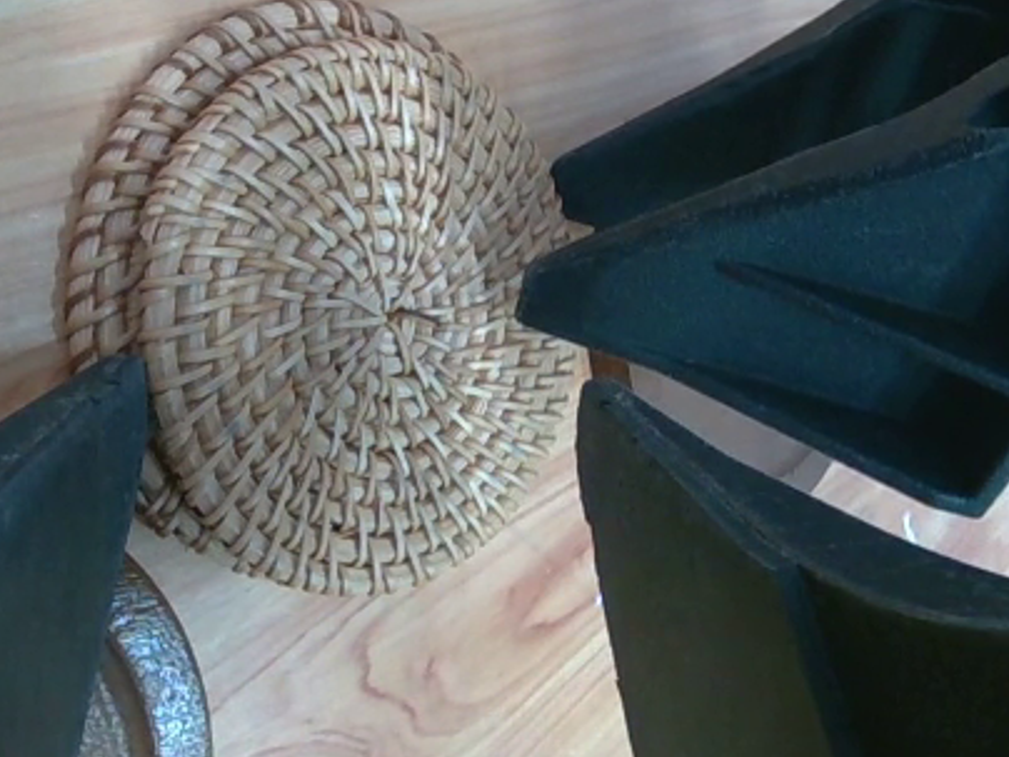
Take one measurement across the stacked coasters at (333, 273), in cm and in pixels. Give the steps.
Real size ≈ 10.0 cm
Edges: (202, 551), (441, 45)
Size in pixels = √((441 - 202)² + (551 - 45)²) = 560 px
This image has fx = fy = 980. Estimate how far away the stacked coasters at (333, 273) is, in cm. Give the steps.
Depth = focal length × real size / size in pixels = 980 × 10.0 / 560 = 17.5 cm
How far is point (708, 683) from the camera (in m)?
0.09
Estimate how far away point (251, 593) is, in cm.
17.1
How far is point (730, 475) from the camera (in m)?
0.10
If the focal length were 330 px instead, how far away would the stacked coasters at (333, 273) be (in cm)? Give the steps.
Depth = focal length × real size / size in pixels = 330 × 10.0 / 560 = 5.9 cm
